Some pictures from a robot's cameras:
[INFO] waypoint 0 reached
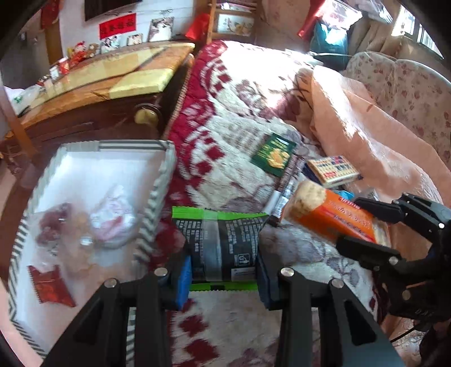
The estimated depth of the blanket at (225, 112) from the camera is 35 centimeters.
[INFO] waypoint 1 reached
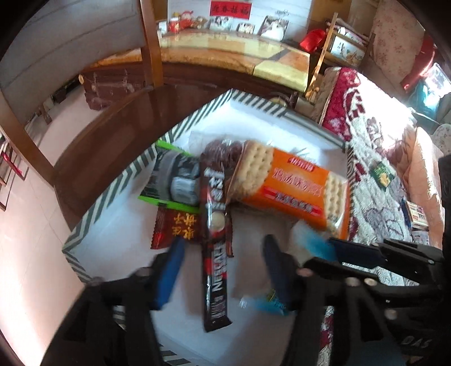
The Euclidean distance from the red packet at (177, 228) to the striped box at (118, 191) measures 8 centimeters.
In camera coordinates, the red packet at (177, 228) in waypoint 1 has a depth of 14 centimeters.
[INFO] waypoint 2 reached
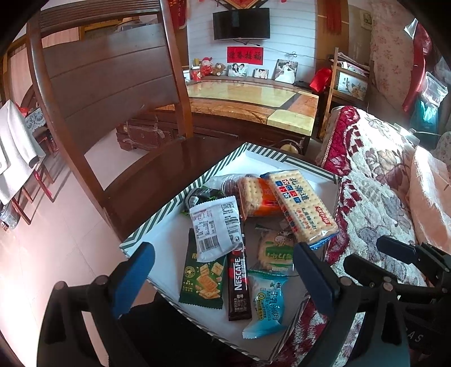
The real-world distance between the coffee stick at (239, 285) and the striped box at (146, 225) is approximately 15 centimeters.
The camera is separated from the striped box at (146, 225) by 22 centimeters.
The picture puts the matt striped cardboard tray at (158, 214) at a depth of 23 centimeters.
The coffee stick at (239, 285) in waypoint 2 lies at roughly 18 centimeters from the camera.
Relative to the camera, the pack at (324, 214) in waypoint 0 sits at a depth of 11 centimeters.
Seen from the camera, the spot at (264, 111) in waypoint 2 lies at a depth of 60 centimeters.
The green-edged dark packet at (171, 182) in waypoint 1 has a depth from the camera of 14 centimeters.
